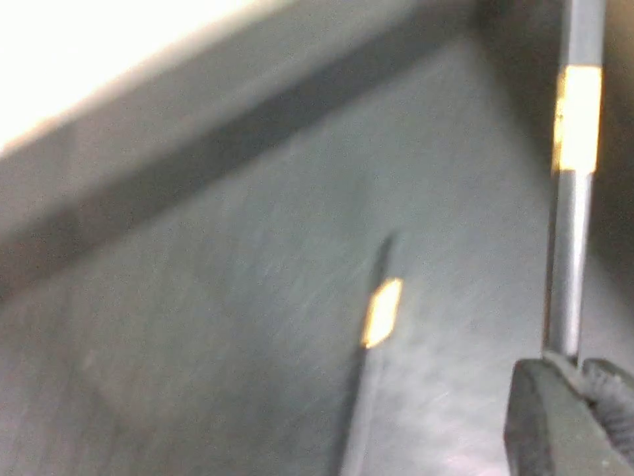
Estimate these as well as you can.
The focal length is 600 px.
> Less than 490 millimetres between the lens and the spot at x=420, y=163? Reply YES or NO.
YES
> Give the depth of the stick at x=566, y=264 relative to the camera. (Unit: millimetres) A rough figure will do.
approx. 110 millimetres
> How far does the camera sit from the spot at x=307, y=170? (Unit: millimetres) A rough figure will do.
approx. 248 millimetres
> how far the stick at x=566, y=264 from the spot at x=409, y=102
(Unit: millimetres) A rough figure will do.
approx. 161 millimetres
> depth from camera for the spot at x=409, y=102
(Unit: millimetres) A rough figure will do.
approx. 258 millimetres
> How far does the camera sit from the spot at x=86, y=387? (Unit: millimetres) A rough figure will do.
approx. 229 millimetres
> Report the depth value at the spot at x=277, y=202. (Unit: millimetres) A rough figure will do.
approx. 245 millimetres
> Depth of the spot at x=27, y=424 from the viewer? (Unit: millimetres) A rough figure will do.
approx. 225 millimetres
